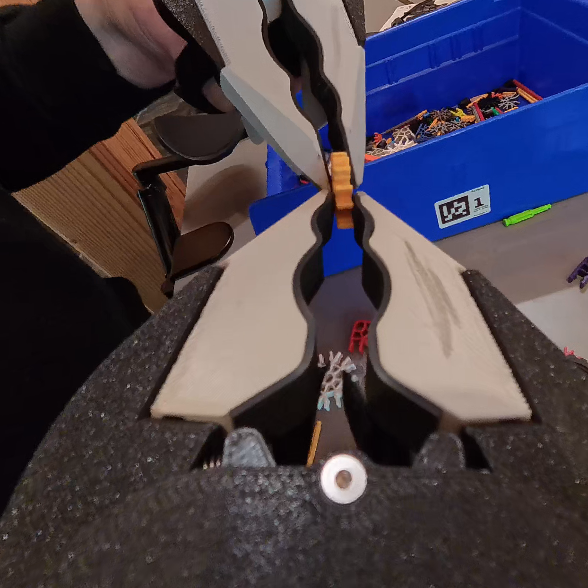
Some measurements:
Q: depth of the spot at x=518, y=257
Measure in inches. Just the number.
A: 10.0
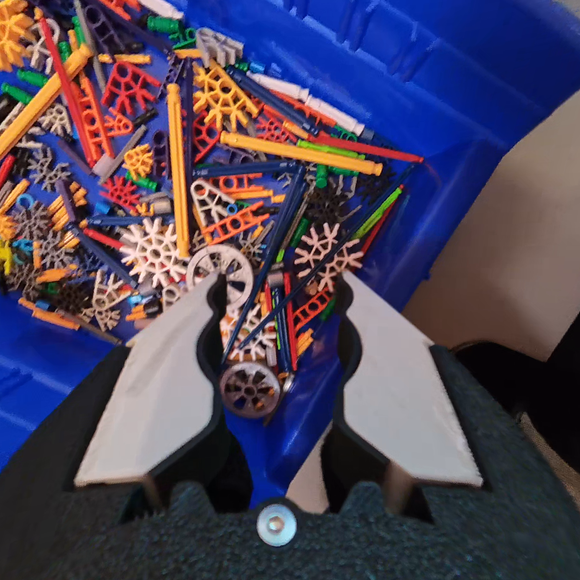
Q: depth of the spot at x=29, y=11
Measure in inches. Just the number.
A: 6.8
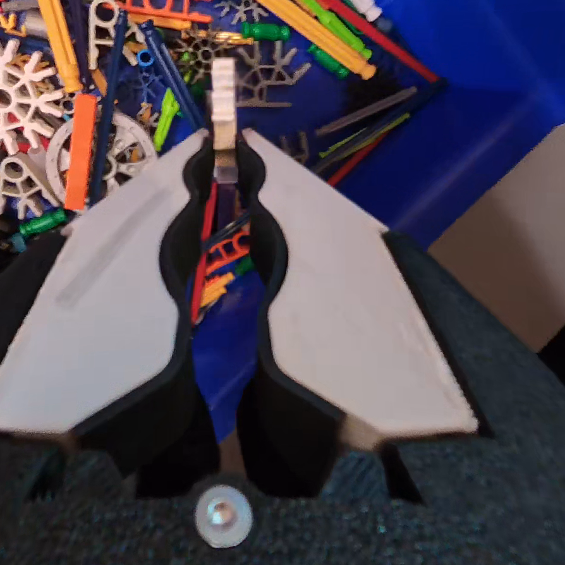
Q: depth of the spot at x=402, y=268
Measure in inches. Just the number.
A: 3.6
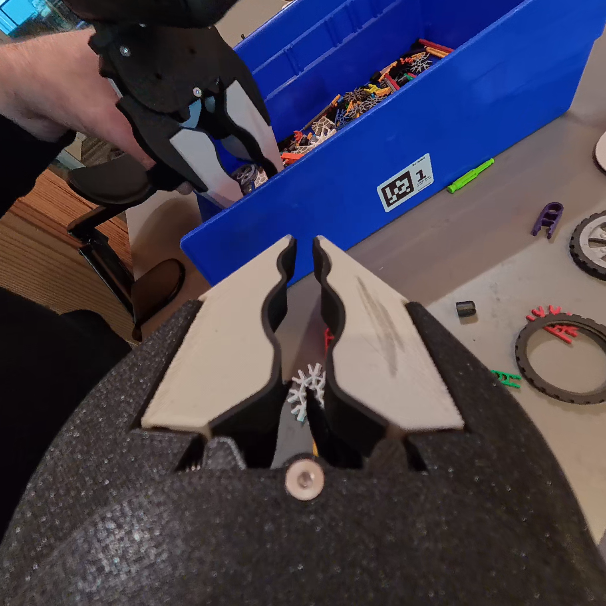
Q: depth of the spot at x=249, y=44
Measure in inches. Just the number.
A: 11.1
